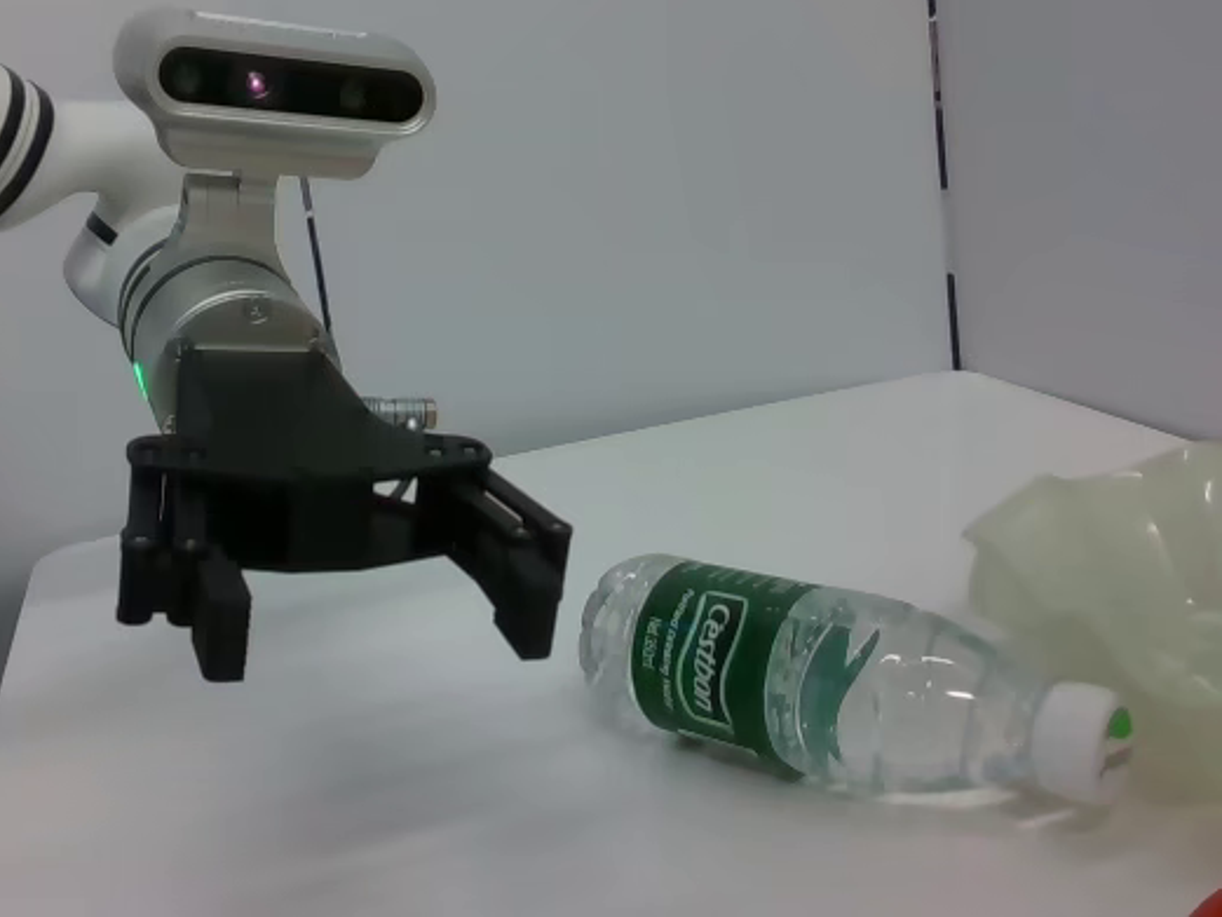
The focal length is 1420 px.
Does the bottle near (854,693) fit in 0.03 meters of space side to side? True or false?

False.

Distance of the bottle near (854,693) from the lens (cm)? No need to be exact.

Roughly 44 centimeters.

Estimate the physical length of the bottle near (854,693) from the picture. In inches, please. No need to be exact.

Roughly 7 inches.

